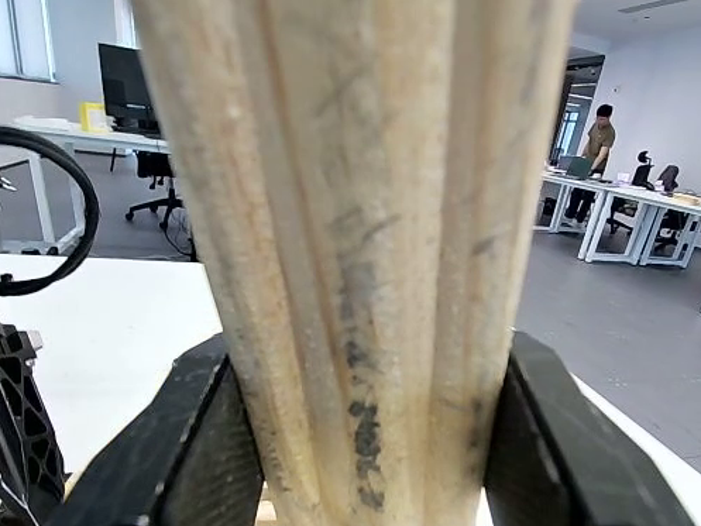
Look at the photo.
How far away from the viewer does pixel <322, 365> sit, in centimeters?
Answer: 6.4 centimeters.
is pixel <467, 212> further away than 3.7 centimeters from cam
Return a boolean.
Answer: True
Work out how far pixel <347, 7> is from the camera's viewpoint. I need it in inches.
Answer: 2.7 inches.
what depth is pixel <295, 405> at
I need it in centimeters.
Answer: 6.6 centimeters.
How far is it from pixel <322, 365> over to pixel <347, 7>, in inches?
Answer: 2.1 inches.
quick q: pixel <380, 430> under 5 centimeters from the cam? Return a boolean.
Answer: False
